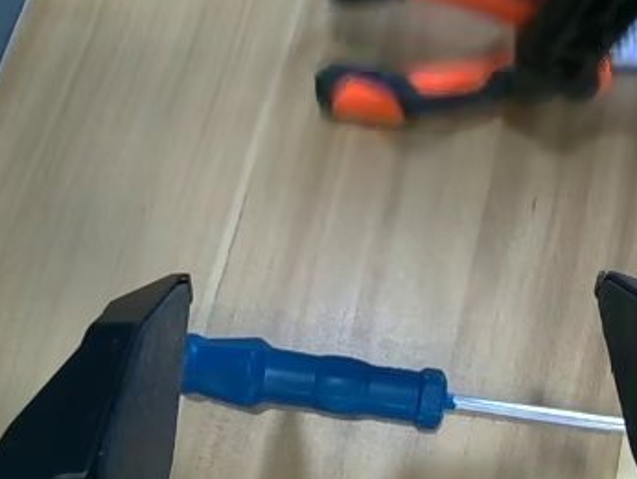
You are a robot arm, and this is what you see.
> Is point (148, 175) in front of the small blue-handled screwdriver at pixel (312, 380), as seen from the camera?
no
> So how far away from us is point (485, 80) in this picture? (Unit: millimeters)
246
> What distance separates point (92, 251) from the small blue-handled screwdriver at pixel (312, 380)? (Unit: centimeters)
9.4
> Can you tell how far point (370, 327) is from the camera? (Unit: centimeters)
24.0
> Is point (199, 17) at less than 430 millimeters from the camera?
yes
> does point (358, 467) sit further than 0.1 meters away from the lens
yes
